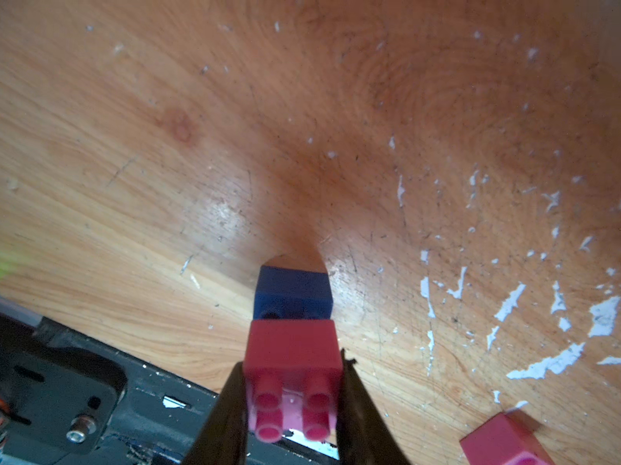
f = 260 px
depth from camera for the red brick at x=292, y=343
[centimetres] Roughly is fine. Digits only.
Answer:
8
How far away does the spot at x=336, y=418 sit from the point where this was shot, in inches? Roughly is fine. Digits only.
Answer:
3
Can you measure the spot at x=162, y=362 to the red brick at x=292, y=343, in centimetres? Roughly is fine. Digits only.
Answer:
10
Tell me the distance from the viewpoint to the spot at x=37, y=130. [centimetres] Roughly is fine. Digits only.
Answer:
9
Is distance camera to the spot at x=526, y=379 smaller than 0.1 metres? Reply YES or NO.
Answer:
NO
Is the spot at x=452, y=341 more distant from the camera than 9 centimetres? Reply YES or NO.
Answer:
YES
